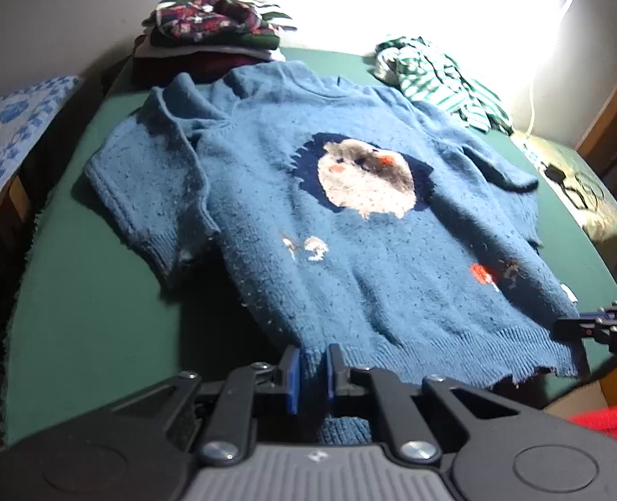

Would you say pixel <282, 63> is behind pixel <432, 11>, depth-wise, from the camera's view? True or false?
false
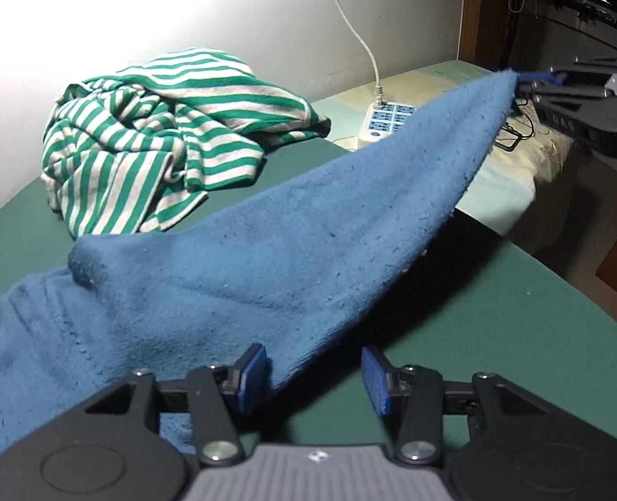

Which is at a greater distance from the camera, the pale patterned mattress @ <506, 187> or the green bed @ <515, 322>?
the pale patterned mattress
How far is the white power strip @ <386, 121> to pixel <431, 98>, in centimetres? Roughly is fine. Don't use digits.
twenty-five centimetres
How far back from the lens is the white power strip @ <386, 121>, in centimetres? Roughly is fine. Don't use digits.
fifty-five centimetres
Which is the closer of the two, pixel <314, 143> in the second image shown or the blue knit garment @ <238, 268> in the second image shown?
the blue knit garment @ <238, 268> in the second image shown
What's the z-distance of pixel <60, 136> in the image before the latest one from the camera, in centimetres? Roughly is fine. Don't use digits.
sixty-five centimetres
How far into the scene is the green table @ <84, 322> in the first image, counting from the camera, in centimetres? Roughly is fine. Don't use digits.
twenty-three centimetres
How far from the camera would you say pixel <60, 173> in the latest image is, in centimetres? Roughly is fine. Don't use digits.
twenty-six centimetres
